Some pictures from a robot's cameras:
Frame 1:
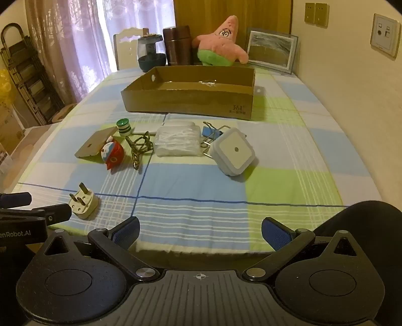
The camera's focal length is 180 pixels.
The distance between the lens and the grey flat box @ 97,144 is 13.5 inches.
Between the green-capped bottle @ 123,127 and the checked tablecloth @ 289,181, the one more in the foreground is the checked tablecloth.
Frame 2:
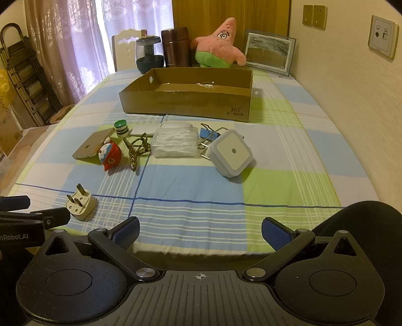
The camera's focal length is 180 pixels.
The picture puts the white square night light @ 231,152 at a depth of 11.3 inches.
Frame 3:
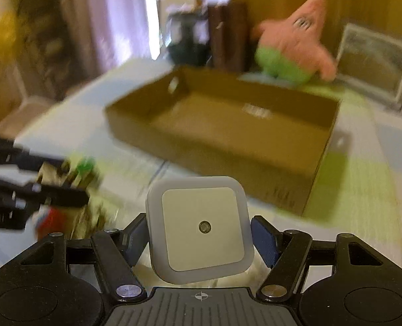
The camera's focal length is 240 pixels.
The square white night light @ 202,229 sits 4.7 inches from the camera.
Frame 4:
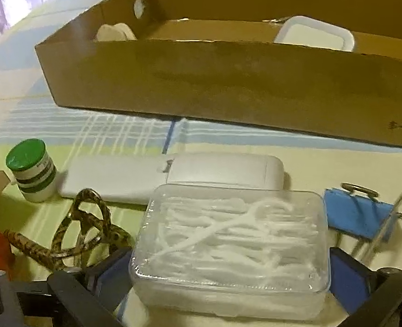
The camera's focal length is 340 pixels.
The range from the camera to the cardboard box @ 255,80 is 8.6 inches.
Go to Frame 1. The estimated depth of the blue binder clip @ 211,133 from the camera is 14.2 inches.
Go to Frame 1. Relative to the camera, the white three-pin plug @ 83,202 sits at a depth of 10.1 inches.
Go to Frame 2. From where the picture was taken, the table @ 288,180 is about 11.5 inches away.
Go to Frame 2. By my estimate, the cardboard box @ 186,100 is 15.9 inches from the camera.
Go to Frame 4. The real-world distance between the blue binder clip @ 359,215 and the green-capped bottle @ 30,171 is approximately 7.7 inches.
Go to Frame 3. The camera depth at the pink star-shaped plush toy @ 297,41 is 18.4 inches.
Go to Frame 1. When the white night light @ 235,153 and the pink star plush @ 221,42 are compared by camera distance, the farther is the pink star plush.
